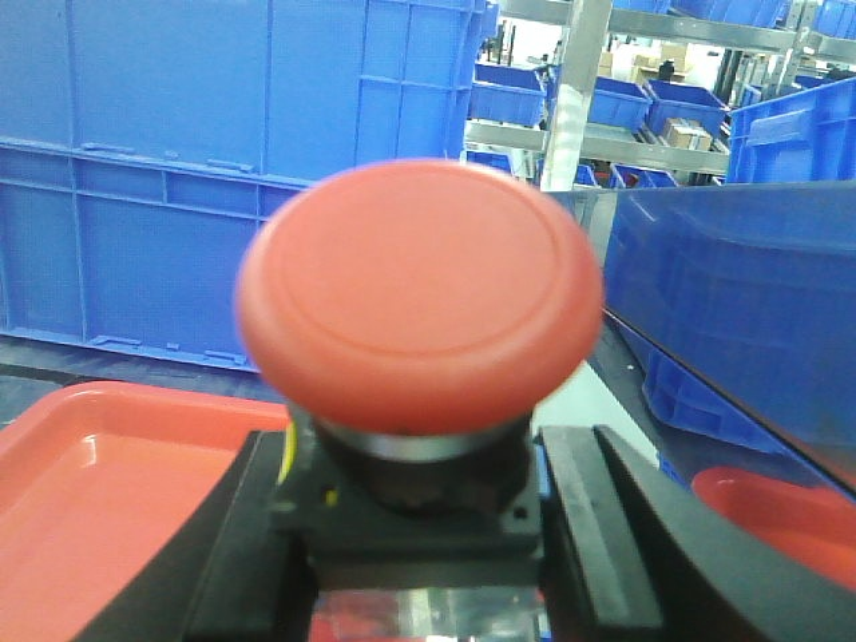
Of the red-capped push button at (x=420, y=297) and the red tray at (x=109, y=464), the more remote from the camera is the red tray.
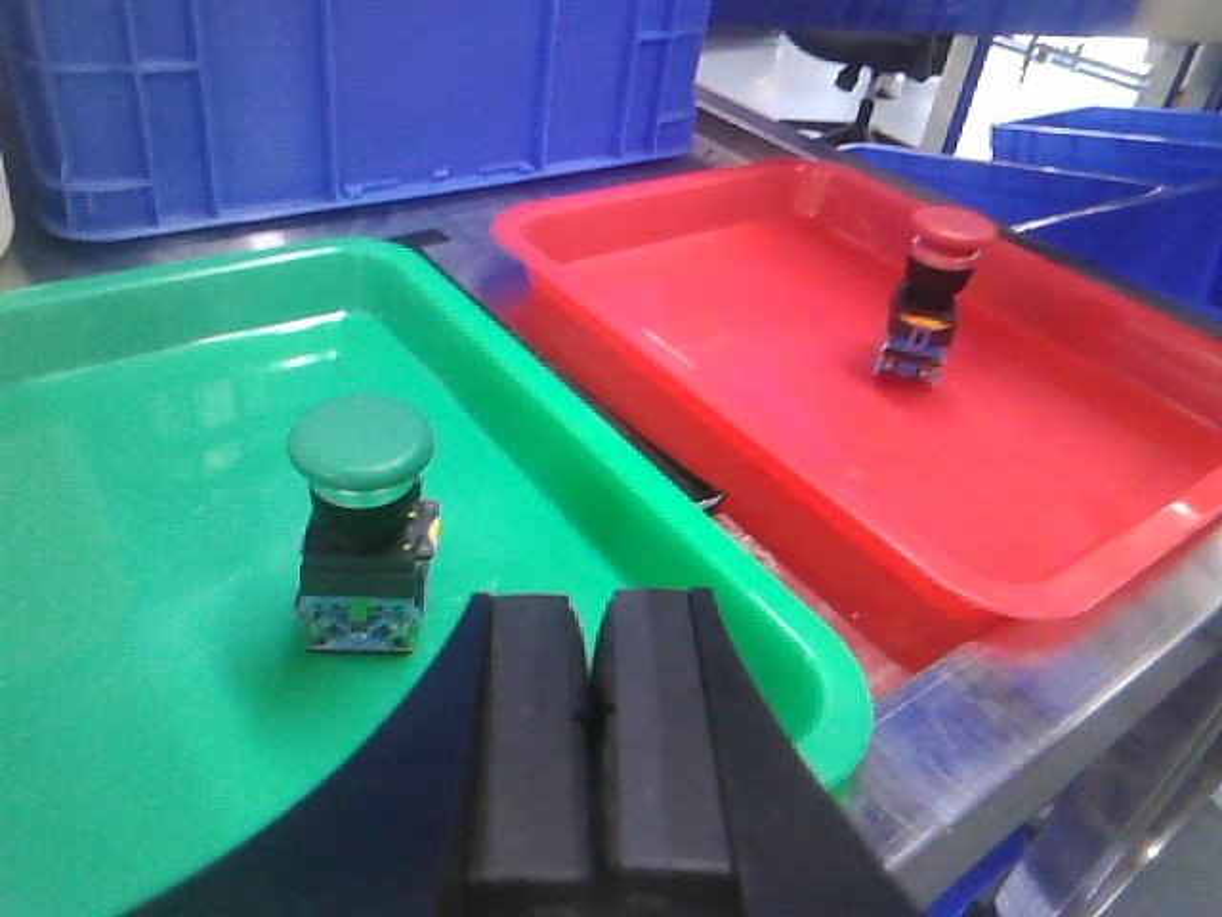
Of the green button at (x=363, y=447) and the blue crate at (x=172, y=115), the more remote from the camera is the blue crate.
